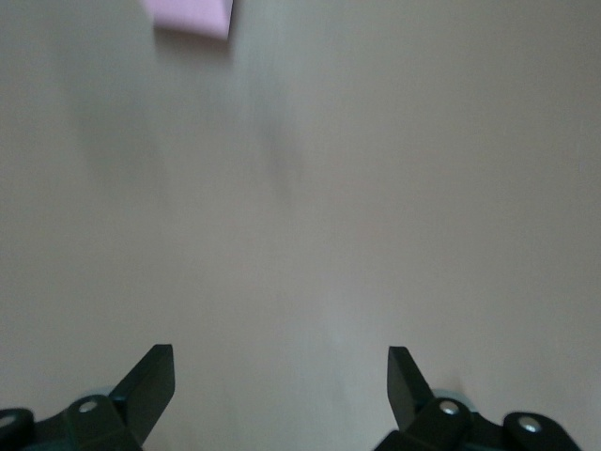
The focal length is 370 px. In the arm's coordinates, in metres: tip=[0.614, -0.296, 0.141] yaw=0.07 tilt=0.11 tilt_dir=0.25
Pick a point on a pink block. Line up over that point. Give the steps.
Pink block: at (208, 18)
Where the gripper would land: (272, 291)
Offset right in the image: about -0.042 m
Offset up in the image: about 0.205 m
Image right, in the arm's axes = (cos(yaw), sin(yaw)) = (cos(0.07), sin(0.07)) = (0.998, 0.070)
Image up, in the arm's axes = (-sin(yaw), cos(yaw)) = (-0.070, 0.998)
Move = offset right * image right + offset up * image up = -0.042 * (0.998, 0.070) + 0.205 * (-0.070, 0.998) = (-0.056, 0.202) m
Goal = tip + move = (0.614, -0.296) + (-0.056, 0.202) = (0.558, -0.094) m
Length of the move = sqrt((-0.056)^2 + 0.202^2) = 0.210 m
Lined up already (within 0.02 m)? 0.210 >= 0.02, so no
